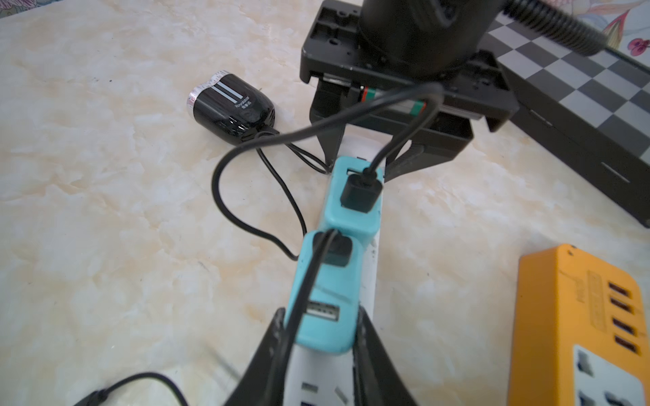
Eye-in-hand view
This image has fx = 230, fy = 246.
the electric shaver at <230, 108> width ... 66 millimeters
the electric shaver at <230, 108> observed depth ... 190 millimeters
